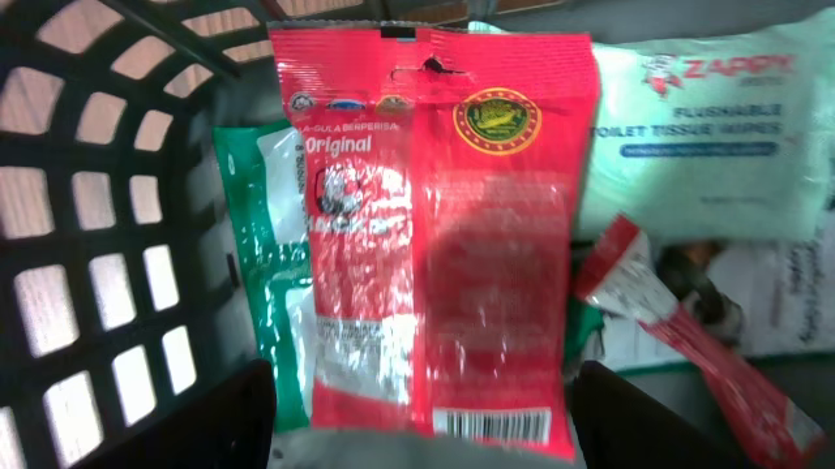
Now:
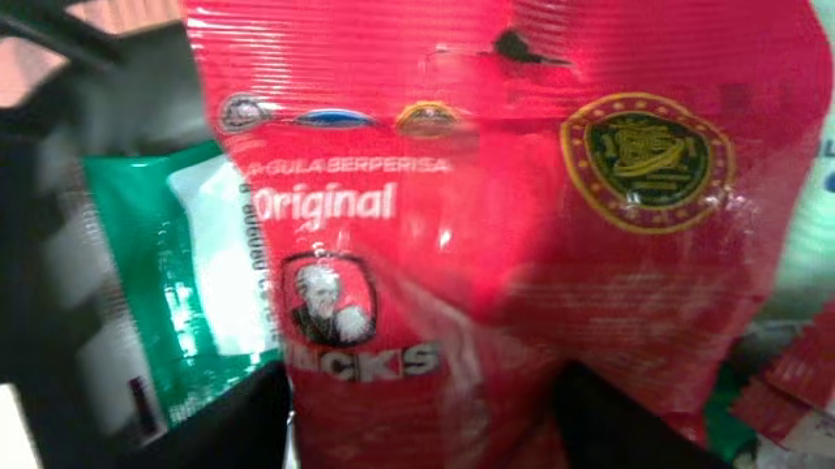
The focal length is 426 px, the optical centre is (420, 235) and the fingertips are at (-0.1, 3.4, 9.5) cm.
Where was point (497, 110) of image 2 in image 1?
[426, 98]
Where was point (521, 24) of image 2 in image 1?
[437, 54]
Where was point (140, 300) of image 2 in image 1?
[236, 211]
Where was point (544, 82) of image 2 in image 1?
[450, 83]
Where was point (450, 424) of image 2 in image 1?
[397, 260]
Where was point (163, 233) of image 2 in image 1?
[252, 172]
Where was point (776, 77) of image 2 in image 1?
[571, 79]
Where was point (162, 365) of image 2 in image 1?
[245, 248]
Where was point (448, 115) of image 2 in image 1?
[402, 101]
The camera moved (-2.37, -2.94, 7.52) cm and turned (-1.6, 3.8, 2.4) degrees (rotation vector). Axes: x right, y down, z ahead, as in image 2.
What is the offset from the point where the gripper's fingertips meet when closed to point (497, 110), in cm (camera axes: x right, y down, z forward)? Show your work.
Same point in image 1: (426, 98)
Lens distortion: small
With the camera's turn undone = (426, 98) rotated by (1.6, -3.8, -2.4) degrees = (392, 85)
Parallax in x = 392 - 497 = -105 px
Pixels from centre = 392 - 420 = -28 px
Depth = (focal length * move right - pixels from centre * move ahead) / parallax = (426 * (-2.37) - (-28) * 7.52) / (-105) = (-1009.62 - (-210.56)) / (-105) = -799.06 / (-105) = 7.6 cm
Right of the camera = (x - centre x) * depth / focal length = (497 - 420) * 7.6 / 426 = 1.4 cm
Down from the camera = (y - centre y) * depth / focal length = (110 - 235) * 7.6 / 426 = -2.2 cm
Offset = (right, down, depth) - fingertips = (1.4, -2.2, 7.6) - (-0.1, 3.4, 9.5) = (1.5, -5.6, -1.9) cm
If I closed now, would that point be between the fingertips? no
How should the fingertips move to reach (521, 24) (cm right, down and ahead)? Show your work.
Same point in image 1: (437, 54)
Lens distortion: small
With the camera's turn undone = (437, 54) rotated by (1.6, -3.8, -2.4) degrees = (401, 40)
Parallax in x = 401 - 521 = -120 px
Pixels from centre = 401 - 420 = -19 px
Depth = (focal length * move right - pixels from centre * move ahead) / parallax = (426 * (-2.37) - (-19) * 7.52) / (-120) = (-1009.62 - (-142.88)) / (-120) = -866.74 / (-120) = 7.2 cm
Right of the camera = (x - centre x) * depth / focal length = (521 - 420) * 7.2 / 426 = 1.7 cm
Down from the camera = (y - centre y) * depth / focal length = (24 - 235) * 7.2 / 426 = -3.6 cm
Offset = (right, down, depth) - fingertips = (1.7, -3.6, 7.2) - (-0.1, 3.4, 9.5) = (1.8, -7.0, -2.3) cm
If I closed now, would that point be between the fingertips? no
